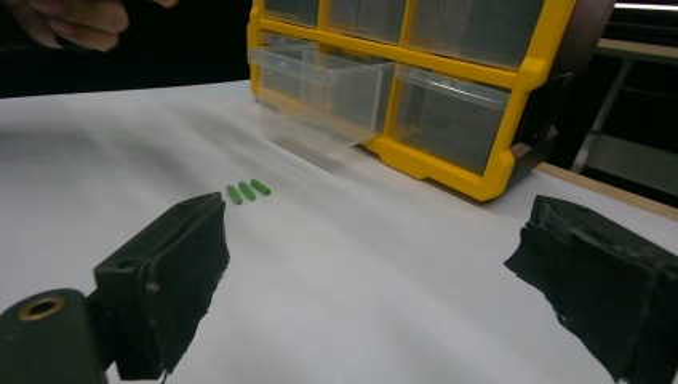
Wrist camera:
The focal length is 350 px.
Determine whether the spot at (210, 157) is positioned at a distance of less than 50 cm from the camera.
Yes

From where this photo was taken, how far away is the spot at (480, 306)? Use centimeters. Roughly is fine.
Measured from the camera, the spot at (480, 306) is 22 cm away.

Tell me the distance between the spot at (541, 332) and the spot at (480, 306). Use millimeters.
In the real scene, the spot at (541, 332) and the spot at (480, 306) are separated by 35 mm, point to point.

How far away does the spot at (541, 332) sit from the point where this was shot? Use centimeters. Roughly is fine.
The camera is separated from the spot at (541, 332) by 20 cm.

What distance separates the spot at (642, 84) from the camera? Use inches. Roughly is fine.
The camera is separated from the spot at (642, 84) by 61 in.

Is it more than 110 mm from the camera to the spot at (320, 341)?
Yes

